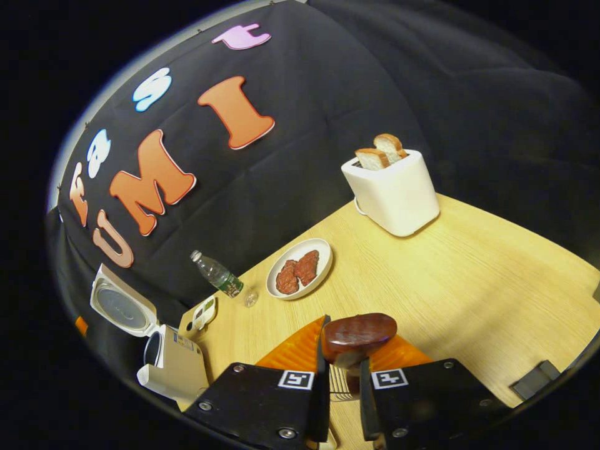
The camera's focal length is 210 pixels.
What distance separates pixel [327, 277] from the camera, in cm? roughly 41.9 centimeters
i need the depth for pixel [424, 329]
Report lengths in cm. roughly 19.1 centimeters
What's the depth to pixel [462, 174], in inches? roughly 21.2 inches
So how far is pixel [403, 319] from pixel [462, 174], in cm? roughly 66.2 centimeters
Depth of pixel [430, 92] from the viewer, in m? roughly 0.418 meters
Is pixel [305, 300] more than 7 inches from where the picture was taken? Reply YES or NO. YES
